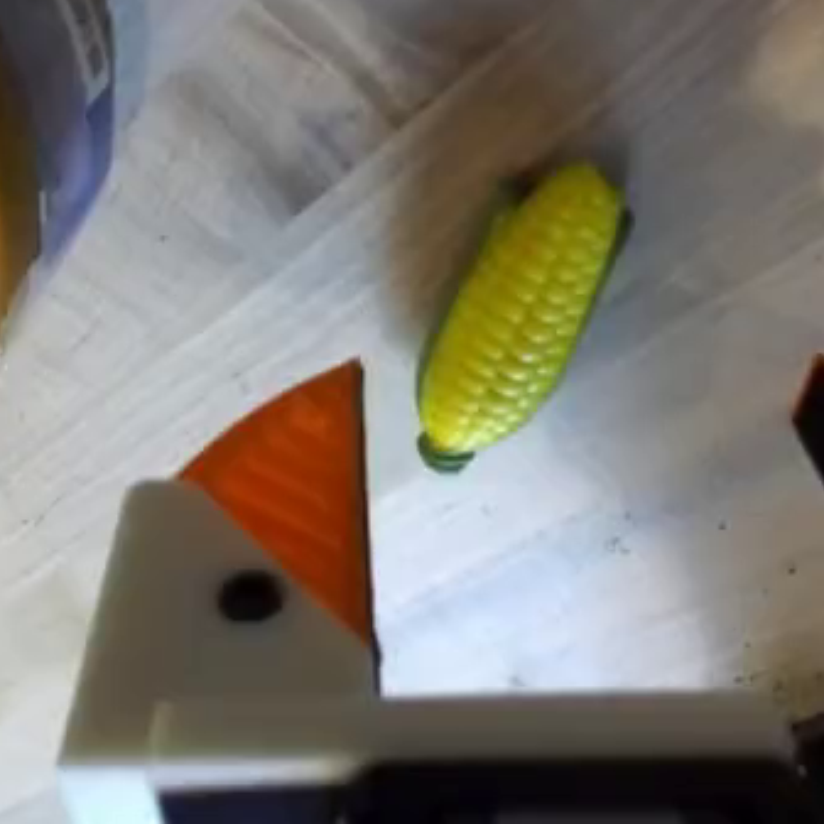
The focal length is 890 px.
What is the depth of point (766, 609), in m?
0.305
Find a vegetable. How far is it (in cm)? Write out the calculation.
Pixel: (508, 334)
Endpoints: (439, 470), (594, 167)
Apparent span = sqrt((594 - 439)^2 + (470 - 167)^2) = 340 px
Real span: about 9.3 cm
Distance from the camera = focal length * real span / apparent span = 890 * 9.3 / 340 = 24.3 cm
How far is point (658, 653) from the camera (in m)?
0.319
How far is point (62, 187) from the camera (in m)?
0.166
